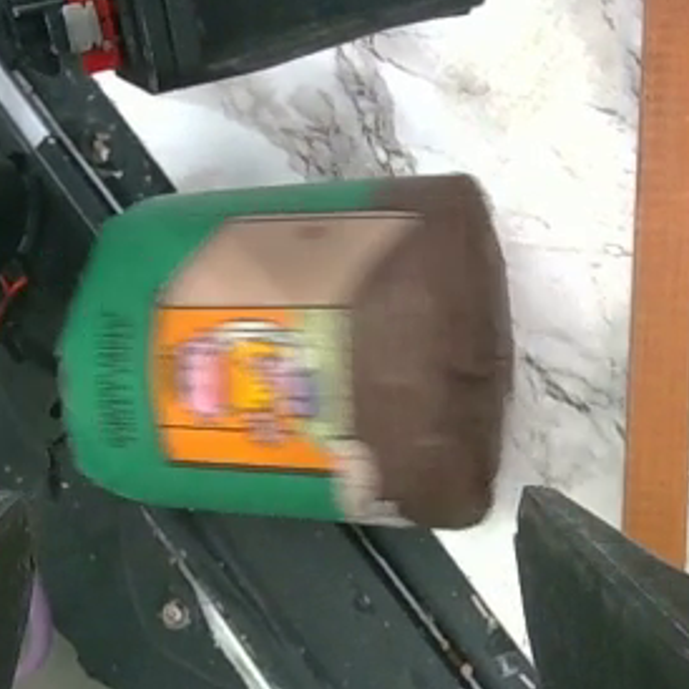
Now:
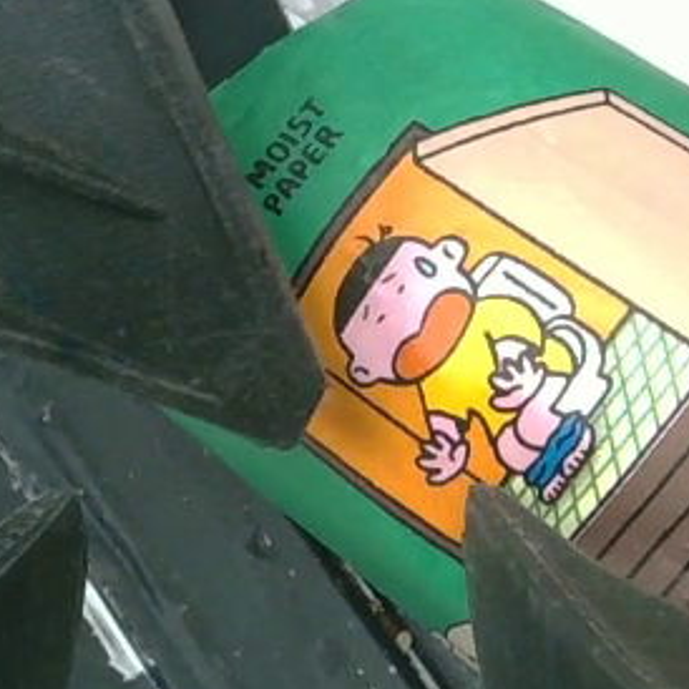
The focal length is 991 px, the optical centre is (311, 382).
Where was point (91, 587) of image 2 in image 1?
[232, 636]
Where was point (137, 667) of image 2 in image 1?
out of view
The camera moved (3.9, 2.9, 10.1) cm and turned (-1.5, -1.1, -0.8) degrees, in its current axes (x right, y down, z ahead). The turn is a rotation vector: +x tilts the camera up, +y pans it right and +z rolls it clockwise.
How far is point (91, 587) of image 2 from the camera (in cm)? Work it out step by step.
Match in image 1: (232, 636)
Lens distortion: small
Corrected for the turn = (232, 636) rotated by (1.5, 1.1, 0.8) degrees = (248, 607)
Shift in x = 248 - 91 = 157 px
Pixels from centre = 248 - 311 = -63 px
Depth = (focal length · move right - pixels from centre · move ahead) / shift = (991 · 3.9 - (-63) · 10.1) / 157 = (3864.9 - (-636.3)) / 157 = 4501.2 / 157 = 28.7 cm
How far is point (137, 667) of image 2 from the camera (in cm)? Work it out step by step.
Match in image 1: out of view, so can't triangulate
Estimated depth ≈ 27.8 cm
